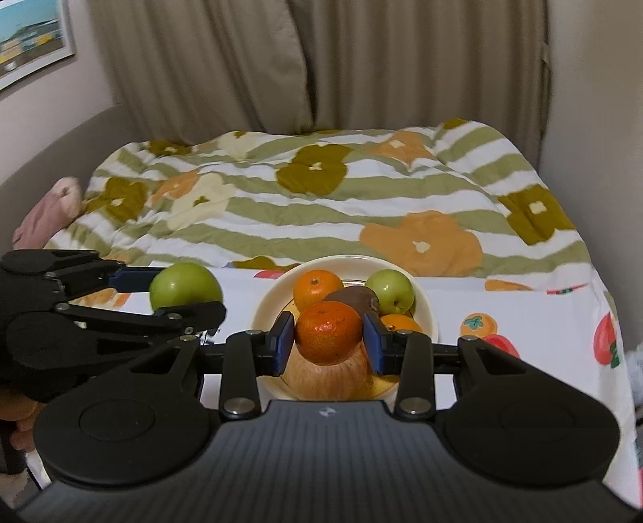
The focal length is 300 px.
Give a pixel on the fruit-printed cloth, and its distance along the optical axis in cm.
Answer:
[523, 306], 31.0 cm

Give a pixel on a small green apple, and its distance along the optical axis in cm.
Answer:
(390, 292), 29.9 cm

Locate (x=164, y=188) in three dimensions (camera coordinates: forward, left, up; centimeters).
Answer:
(104.8, 63.7, 23.8)

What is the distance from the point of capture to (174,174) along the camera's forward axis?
3.779ft

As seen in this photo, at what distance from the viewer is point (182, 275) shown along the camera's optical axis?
0.579 feet

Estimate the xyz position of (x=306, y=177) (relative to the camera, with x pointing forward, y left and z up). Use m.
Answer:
(0.933, 0.059, 0.224)

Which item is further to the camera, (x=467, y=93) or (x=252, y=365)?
(x=467, y=93)

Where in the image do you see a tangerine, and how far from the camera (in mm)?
[328, 337], 131 mm

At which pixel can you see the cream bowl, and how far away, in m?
(426, 310), 0.299 m

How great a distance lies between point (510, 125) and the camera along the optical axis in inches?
42.68

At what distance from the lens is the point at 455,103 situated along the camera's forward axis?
1.093 m

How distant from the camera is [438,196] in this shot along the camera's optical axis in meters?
0.745

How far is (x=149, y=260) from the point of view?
79.2 centimetres

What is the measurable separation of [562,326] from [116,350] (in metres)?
0.421

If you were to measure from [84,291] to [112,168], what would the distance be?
1.290 metres

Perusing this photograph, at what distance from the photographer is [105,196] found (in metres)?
0.981

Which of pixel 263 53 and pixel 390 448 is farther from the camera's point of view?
pixel 263 53

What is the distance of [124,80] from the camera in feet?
3.879

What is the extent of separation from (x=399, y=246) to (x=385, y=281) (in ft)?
1.235

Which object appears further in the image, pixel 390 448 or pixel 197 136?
pixel 197 136

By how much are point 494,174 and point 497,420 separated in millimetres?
963

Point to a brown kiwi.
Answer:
(354,300)
